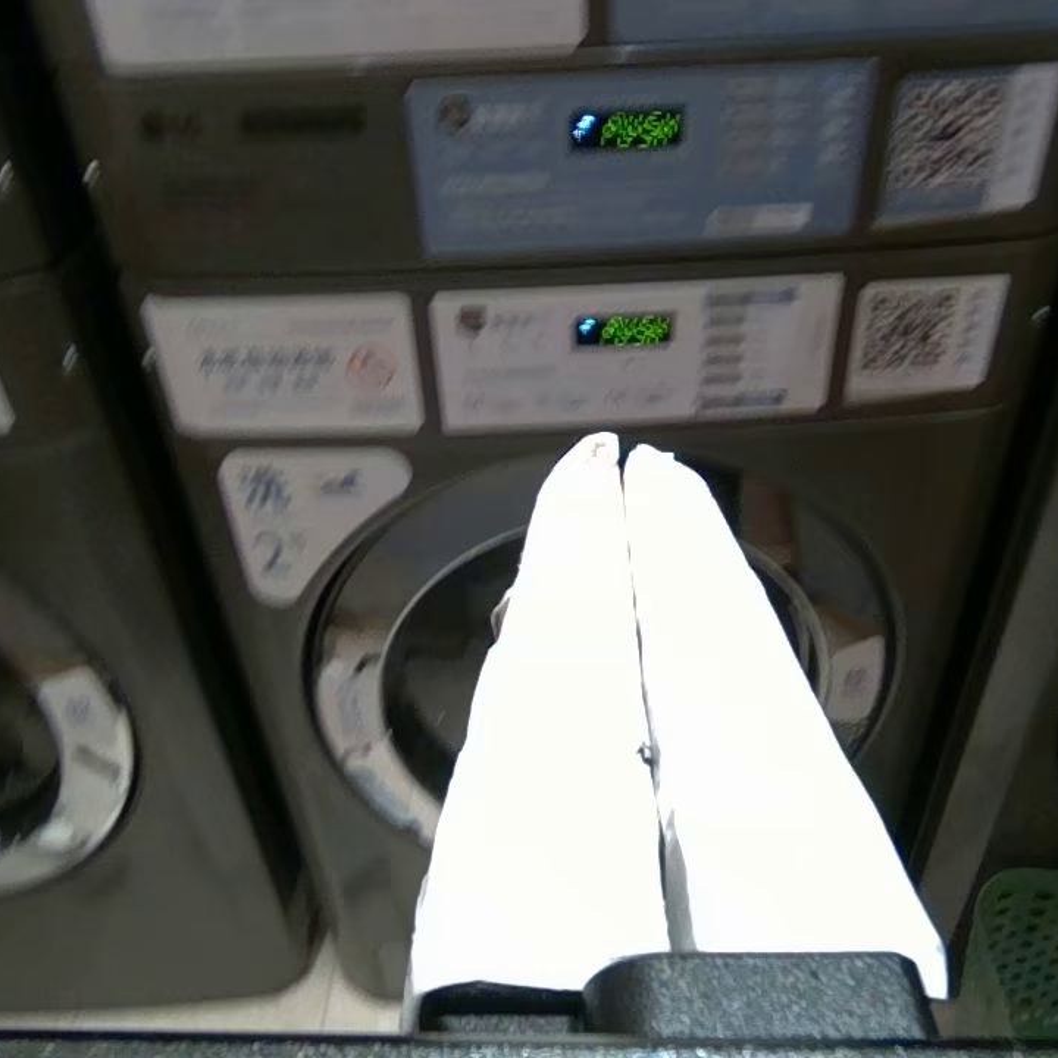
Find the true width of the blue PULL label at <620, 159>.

10.4 centimeters.

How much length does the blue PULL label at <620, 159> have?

28.0 centimeters.

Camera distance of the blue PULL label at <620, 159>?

59.6 centimeters.

